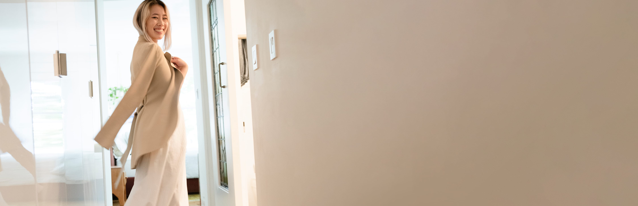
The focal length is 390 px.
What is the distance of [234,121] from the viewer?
281cm

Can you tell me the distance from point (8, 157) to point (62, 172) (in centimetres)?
65

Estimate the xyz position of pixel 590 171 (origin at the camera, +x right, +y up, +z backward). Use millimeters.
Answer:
(276, -69, -402)

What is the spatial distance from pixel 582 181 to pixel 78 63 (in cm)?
250

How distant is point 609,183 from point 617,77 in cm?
10

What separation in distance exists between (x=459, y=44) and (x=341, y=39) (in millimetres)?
427

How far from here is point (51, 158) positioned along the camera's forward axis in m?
1.49

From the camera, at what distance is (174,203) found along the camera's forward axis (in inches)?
83.4

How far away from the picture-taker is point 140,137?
2004mm

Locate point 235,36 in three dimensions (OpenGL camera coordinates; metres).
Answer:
(-0.69, 0.55, -3.25)

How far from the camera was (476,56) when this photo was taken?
537 mm

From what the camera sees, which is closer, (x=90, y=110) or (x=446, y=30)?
(x=446, y=30)

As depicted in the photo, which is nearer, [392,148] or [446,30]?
[446,30]

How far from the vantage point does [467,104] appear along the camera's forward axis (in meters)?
0.56

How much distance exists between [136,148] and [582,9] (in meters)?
2.02

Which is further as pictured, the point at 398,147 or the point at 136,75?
the point at 136,75

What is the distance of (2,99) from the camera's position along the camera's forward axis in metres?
1.06

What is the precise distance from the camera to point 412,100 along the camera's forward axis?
0.68 m

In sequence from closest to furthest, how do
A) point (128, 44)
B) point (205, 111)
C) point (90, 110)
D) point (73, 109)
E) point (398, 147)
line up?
point (398, 147) < point (73, 109) < point (90, 110) < point (205, 111) < point (128, 44)

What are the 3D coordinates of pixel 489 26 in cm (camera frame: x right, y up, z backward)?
(22, 10, -51)

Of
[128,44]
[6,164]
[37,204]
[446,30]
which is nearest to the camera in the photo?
[446,30]

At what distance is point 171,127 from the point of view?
2.09m

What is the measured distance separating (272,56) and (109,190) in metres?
2.84
